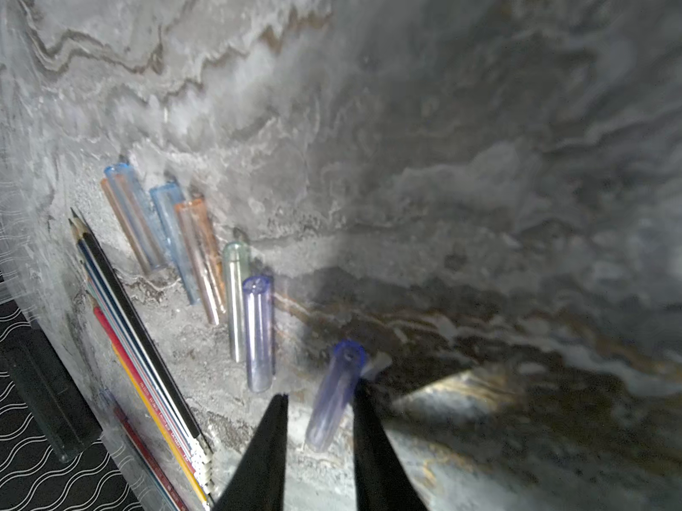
Looking at the surface at (126, 69) and the surface at (526, 427), the camera sits closer to the surface at (526, 427).
Along the camera's viewing axis, the surface at (368, 177) is 0.068 m out.
Of the two, the surface at (7, 346) and the surface at (434, 450), the one nearest the camera is the surface at (434, 450).
From where the picture was taken, the surface at (159, 83) is about 0.094 m away.
In this image, the depth of the surface at (594, 271) is roughly 0.053 m.
The Euclidean distance from the surface at (7, 346) to the surface at (434, 450) measures 0.746 m.
The vector from the surface at (526, 427) to the surface at (159, 83) has a length of 0.143 m.
